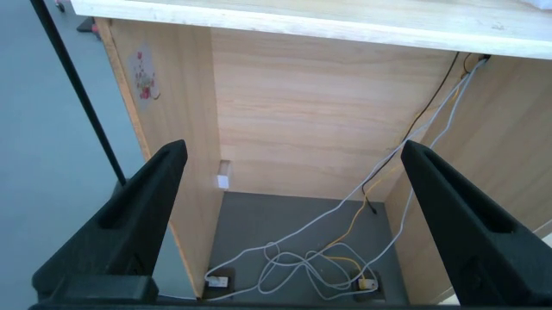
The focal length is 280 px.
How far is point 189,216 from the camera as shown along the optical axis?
736 millimetres

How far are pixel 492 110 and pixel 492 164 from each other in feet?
0.47

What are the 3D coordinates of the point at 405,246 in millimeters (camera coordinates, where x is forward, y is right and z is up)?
(1127, 497, -334)

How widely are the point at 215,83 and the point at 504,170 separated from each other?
81.5cm

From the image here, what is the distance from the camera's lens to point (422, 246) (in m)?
1.02

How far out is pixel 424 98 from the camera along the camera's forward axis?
937 mm

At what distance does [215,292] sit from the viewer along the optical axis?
3.394ft

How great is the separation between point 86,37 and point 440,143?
6.507 feet

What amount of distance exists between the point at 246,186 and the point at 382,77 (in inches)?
27.74

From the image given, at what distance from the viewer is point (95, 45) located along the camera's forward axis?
67.60 inches

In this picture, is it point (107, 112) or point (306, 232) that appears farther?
point (107, 112)

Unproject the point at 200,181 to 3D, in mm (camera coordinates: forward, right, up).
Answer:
(831, -217, -60)

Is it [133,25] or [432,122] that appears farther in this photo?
[432,122]

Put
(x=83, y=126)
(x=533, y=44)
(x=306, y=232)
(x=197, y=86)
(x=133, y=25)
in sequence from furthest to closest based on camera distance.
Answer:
1. (x=83, y=126)
2. (x=306, y=232)
3. (x=197, y=86)
4. (x=133, y=25)
5. (x=533, y=44)

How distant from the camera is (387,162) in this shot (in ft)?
3.74

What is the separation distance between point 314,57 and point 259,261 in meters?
0.76

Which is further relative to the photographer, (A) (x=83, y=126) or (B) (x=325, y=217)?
(A) (x=83, y=126)

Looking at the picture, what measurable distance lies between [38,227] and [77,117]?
0.57 m

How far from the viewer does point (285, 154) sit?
1.13m

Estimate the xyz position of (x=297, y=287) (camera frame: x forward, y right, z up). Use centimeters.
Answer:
(107.7, 7.8, -46.9)

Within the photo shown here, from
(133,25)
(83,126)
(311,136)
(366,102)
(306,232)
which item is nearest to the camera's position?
(133,25)

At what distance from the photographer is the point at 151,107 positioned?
426 mm

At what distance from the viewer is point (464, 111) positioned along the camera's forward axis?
2.823 feet
